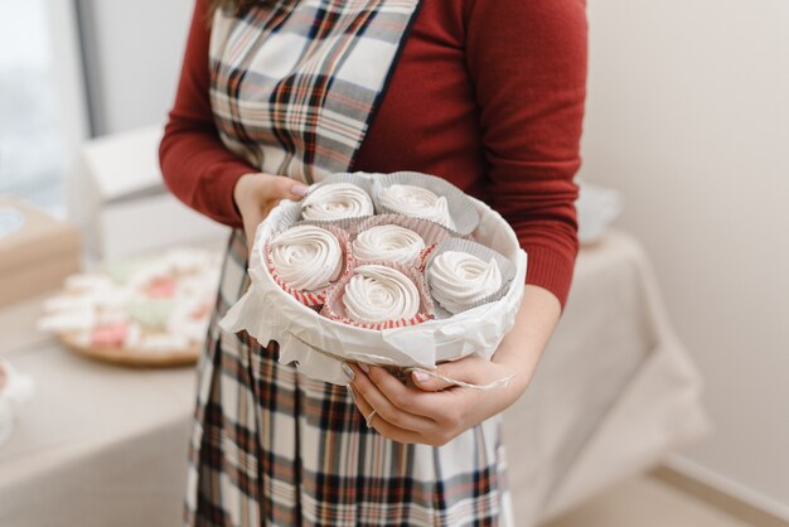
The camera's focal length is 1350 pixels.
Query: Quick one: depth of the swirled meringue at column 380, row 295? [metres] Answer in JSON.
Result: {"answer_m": 1.21}
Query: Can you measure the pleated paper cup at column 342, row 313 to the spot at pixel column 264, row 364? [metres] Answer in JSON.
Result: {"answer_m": 0.31}
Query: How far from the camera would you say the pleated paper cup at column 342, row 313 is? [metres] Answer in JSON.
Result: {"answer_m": 1.22}
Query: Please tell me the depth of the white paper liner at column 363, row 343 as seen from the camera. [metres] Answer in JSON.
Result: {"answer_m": 1.17}
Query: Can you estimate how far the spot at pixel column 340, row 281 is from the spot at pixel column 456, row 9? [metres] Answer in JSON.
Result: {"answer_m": 0.31}
